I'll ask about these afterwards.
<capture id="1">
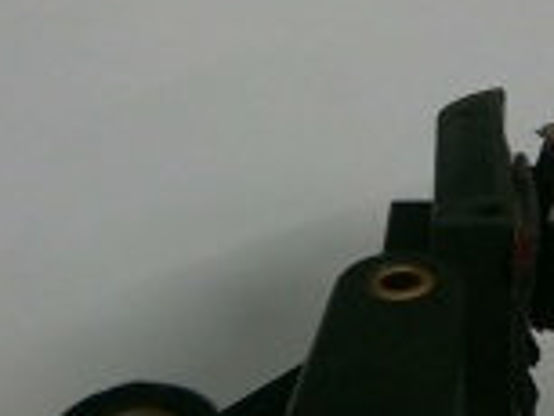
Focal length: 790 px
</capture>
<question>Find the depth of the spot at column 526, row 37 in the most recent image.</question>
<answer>The depth is 188 millimetres.</answer>
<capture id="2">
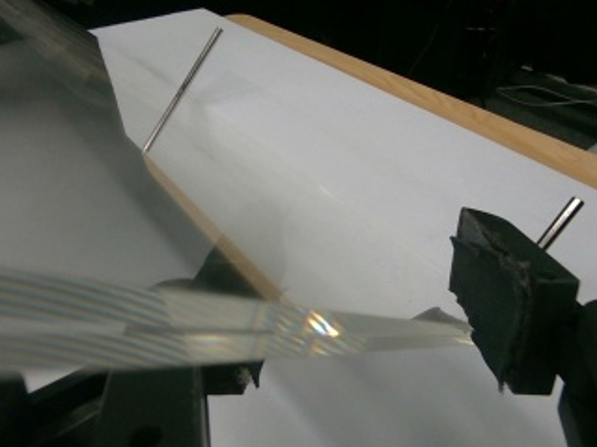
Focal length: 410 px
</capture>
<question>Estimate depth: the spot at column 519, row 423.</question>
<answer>Depth: 158 millimetres.</answer>
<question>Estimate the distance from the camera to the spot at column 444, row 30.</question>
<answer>Estimated at 1458 millimetres.</answer>
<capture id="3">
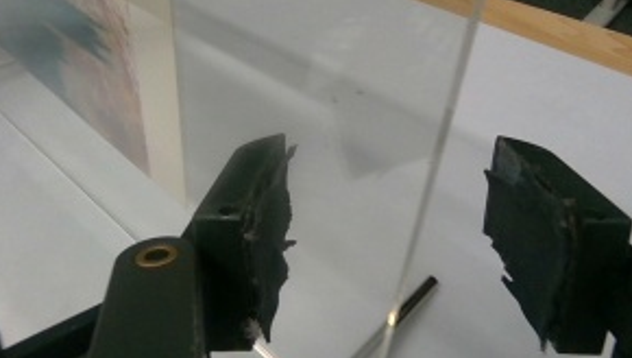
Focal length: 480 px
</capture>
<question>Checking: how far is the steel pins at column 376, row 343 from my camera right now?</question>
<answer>Close to 190 millimetres.</answer>
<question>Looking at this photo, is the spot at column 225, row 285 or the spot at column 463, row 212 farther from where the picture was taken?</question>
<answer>Looks like the spot at column 463, row 212.</answer>
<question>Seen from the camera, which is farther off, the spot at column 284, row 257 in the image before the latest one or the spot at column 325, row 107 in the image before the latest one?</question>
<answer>It would be the spot at column 325, row 107 in the image before the latest one.</answer>
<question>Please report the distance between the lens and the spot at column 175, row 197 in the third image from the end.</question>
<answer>Maybe 160 millimetres.</answer>
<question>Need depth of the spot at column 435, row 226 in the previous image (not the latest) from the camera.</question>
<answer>245 millimetres or so.</answer>
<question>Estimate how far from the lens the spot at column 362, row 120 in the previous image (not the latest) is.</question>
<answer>Close to 345 millimetres.</answer>
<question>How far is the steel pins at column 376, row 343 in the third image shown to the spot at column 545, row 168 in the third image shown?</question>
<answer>I get 128 millimetres.</answer>
